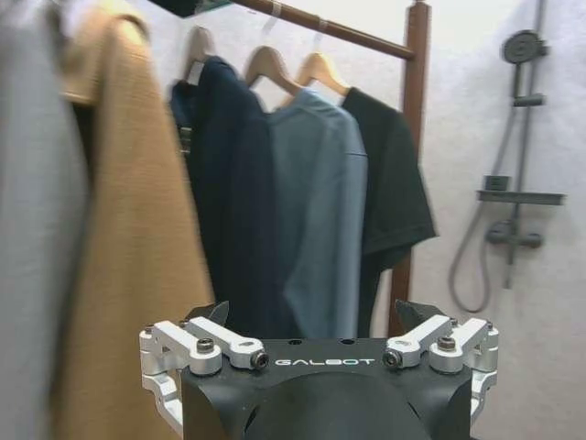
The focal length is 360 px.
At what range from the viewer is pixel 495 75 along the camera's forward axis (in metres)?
1.466

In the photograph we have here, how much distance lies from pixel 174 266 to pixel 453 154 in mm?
1492

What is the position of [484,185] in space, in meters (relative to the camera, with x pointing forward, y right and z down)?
(1.406, 0.744, -0.156)

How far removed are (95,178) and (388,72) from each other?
1618 mm

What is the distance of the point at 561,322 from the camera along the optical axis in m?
1.389

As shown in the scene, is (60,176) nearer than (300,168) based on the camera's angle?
Yes

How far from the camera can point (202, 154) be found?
1.678 ft

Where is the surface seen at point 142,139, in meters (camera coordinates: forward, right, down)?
(0.374, -0.159, -0.089)

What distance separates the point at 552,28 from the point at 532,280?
3.189 feet

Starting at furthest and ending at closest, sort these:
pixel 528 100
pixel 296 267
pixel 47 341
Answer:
pixel 528 100 → pixel 296 267 → pixel 47 341

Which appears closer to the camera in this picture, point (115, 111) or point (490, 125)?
point (115, 111)

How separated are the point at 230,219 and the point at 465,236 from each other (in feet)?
4.506

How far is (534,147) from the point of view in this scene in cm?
141.0

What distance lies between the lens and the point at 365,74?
1.765 meters

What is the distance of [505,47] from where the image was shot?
1255 mm

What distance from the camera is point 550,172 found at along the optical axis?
54.52 inches

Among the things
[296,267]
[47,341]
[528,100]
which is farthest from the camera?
[528,100]

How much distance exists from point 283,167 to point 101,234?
0.259 m

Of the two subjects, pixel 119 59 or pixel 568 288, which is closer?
pixel 119 59

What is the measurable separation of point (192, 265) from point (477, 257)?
1.456 meters

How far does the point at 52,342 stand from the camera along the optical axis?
313 mm

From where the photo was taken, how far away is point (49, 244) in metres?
0.316

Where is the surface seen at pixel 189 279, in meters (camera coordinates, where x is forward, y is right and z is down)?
(0.378, -0.111, 0.056)
